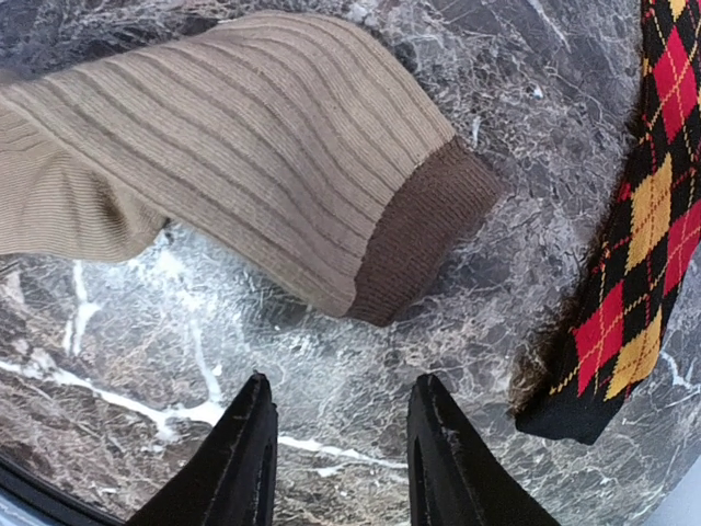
Prompt: What is the distance that the fingertips are from the argyle sock near <646, 208>? (in centimeters)
Response: 15.2

